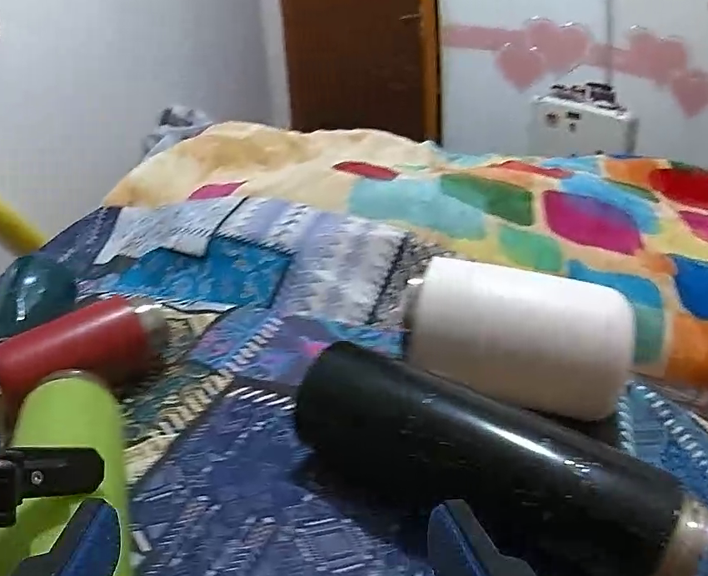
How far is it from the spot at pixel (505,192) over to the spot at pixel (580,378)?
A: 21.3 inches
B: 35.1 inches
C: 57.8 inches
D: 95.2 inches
A: 21.3 inches
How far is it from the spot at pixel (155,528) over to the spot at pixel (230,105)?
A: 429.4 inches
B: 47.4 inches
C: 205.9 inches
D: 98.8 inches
D: 98.8 inches
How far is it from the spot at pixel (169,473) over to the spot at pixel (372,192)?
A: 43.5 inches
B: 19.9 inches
B: 19.9 inches
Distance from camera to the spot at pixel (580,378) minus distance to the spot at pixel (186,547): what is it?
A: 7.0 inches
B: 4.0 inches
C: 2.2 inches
C: 2.2 inches
